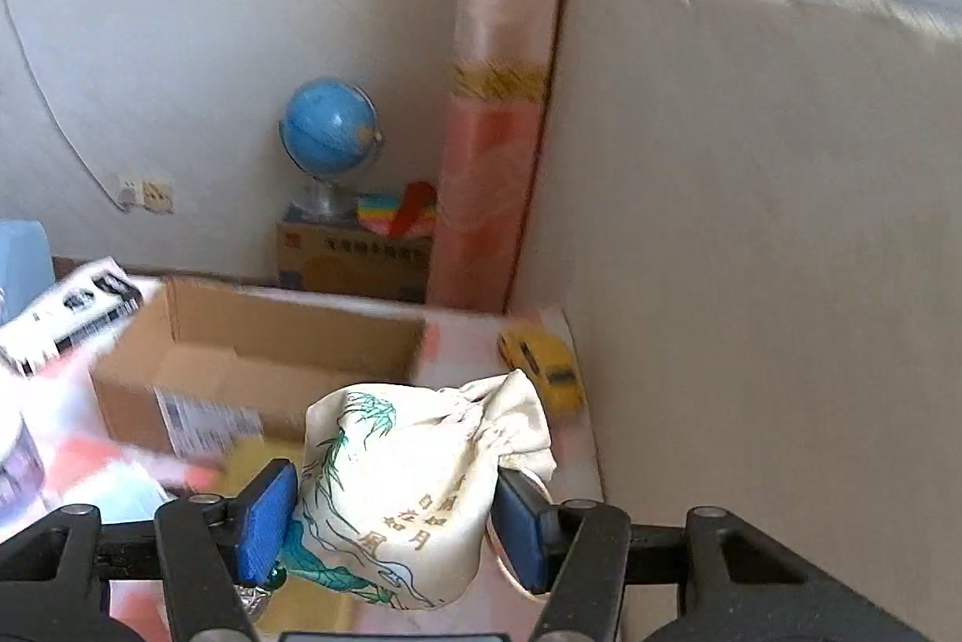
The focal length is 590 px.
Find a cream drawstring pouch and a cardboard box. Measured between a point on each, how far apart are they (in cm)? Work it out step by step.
Cream drawstring pouch: pixel (399, 465), depth ≈ 12.7 cm
Cardboard box: pixel (216, 365), depth ≈ 48.9 cm
Difference across the image ≈ 15.9 cm
Depth difference = 48.9 - 12.7 = 36.2 cm
Distance = √(difference across the image² + depth difference²) = √(15.9² + 36.2²) = 39.5 cm
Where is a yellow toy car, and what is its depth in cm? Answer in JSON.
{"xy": [526, 348], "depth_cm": 50.8}
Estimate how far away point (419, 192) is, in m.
1.303
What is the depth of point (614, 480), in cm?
40.6
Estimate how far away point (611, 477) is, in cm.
41.1
